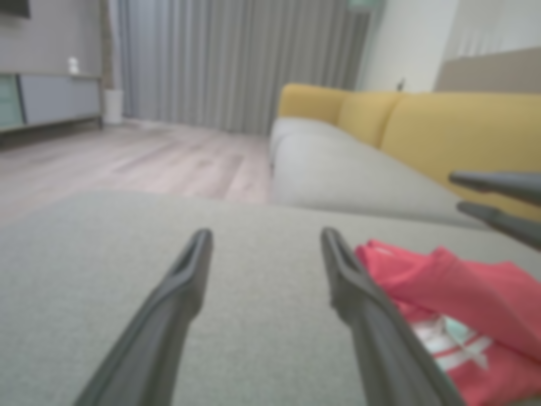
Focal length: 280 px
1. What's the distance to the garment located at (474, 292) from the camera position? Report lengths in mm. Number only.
221
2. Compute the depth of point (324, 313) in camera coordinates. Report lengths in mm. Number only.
253
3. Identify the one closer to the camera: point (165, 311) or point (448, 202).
point (165, 311)
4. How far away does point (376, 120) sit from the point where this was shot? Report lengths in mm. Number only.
1757
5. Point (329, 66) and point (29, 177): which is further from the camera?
point (329, 66)
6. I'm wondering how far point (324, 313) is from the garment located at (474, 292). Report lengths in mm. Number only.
124
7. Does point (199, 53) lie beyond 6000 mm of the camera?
No.
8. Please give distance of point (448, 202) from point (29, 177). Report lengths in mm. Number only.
1858
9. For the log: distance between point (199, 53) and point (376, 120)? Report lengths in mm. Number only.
2500
